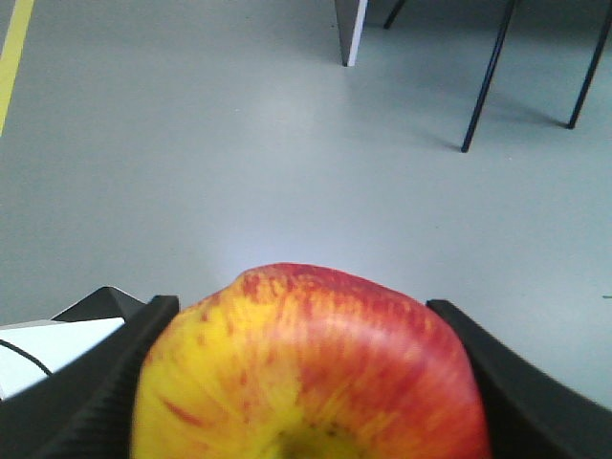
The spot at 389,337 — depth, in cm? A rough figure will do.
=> 8 cm
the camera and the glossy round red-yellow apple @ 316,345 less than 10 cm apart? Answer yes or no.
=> yes
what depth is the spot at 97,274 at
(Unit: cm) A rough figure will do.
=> 116 cm
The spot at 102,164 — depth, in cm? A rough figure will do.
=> 129 cm
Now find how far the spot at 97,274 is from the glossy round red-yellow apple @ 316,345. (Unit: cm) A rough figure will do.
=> 121 cm
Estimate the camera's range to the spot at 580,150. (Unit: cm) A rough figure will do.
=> 142 cm
